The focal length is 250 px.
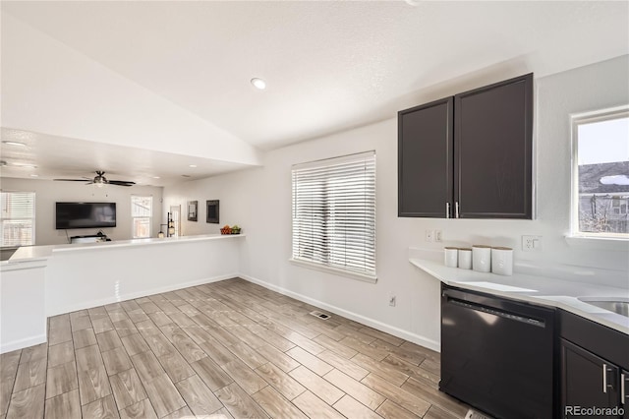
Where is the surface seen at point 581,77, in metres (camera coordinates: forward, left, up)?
(1.79, -1.91, 0.95)

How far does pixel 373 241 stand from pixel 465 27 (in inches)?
82.9

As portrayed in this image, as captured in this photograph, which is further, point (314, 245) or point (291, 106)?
point (314, 245)

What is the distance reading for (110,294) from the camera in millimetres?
3787

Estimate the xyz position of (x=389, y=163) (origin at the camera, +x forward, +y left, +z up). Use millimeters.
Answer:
(2830, -855, 520)

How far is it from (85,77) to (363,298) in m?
4.06

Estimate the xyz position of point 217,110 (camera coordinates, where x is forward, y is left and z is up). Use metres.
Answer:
(3.38, 1.32, 1.34)

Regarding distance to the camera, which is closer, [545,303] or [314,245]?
[545,303]

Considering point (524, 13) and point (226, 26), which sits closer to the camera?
point (524, 13)

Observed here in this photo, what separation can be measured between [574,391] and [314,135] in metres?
3.31

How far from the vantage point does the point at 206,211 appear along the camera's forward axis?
6.34m

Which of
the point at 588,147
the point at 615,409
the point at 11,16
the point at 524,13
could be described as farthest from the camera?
the point at 11,16

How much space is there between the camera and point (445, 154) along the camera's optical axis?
204cm

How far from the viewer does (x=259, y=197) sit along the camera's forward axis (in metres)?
4.68

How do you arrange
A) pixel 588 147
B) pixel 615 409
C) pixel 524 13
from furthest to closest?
pixel 588 147, pixel 524 13, pixel 615 409

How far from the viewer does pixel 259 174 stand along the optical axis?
465 centimetres

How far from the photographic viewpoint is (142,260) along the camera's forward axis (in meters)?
4.11

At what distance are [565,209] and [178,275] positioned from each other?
520cm

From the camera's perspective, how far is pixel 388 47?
75.6 inches

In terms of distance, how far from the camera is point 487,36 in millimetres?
1691

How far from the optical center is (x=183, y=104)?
340 centimetres

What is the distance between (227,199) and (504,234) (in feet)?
16.3

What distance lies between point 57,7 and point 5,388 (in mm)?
3194
